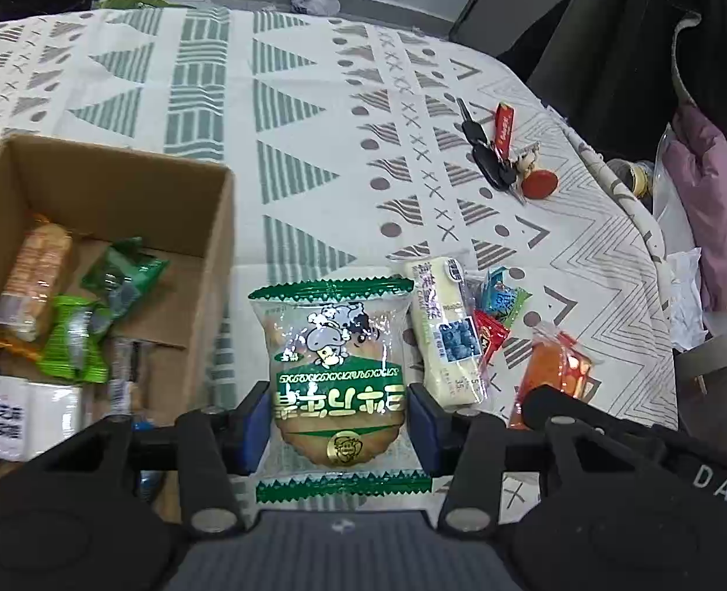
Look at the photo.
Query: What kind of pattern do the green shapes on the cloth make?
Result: Striped triangles and bands
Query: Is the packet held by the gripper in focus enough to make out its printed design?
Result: Yes, its printed design is clear enough to make out.
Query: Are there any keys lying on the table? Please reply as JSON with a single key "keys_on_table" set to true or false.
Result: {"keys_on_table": true}
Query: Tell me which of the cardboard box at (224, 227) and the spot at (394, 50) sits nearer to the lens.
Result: The cardboard box at (224, 227)
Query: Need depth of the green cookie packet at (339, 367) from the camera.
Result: About 14.1 cm
